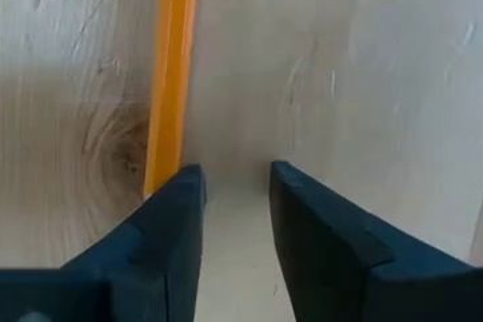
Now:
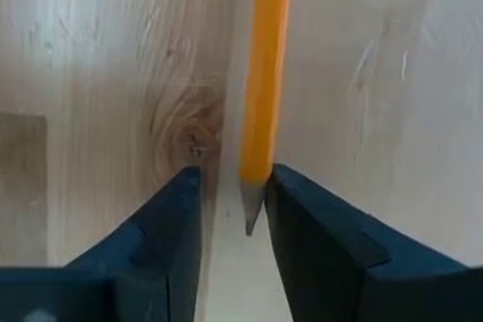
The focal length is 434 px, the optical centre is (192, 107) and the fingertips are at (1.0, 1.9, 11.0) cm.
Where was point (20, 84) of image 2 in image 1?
out of view
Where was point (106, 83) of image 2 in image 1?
[36, 101]
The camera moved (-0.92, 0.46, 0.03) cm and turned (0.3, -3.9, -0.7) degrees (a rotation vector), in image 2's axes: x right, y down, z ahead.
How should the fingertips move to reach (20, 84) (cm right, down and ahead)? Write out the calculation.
Match in image 1: out of view, so can't triangulate
Depth ~ 10.3 cm
Right of the camera = (x - centre x) * depth / focal length = (20 - 192) * 10.3 / 434 = -4.1 cm
Down from the camera = (y - centre y) * depth / focal length = (84 - 107) * 10.3 / 434 = -0.5 cm
From the fingertips = (right, down, depth) - fingertips = (-4.1, -0.5, 10.3) - (1.0, 1.9, 11.0) = (-5.1, -2.4, -0.7) cm
Between the fingers? no
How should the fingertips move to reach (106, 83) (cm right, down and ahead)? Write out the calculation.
Match in image 1: (36, 101)
Lens distortion: small
Without the rotation = (36, 101) rotated by (-0.3, 3.9, 0.7) degrees = (69, 102)
Shift in x = 69 - 106 = -37 px
Pixels from centre = 69 - 192 = -123 px
Depth = (focal length * move right - pixels from centre * move ahead) / shift = (434 * (-0.92) - (-123) * 0.03) / (-37) = (-399.28 - (-3.69)) / (-37) = -395.59 / (-37) = 10.7 cm
Right of the camera = (x - centre x) * depth / focal length = (106 - 192) * 10.7 / 434 = -2.1 cm
Down from the camera = (y - centre y) * depth / focal length = (83 - 107) * 10.7 / 434 = -0.6 cm
From the fingertips = (right, down, depth) - fingertips = (-2.1, -0.6, 10.7) - (1.0, 1.9, 11.0) = (-3.1, -2.5, -0.3) cm
Between the fingers? no
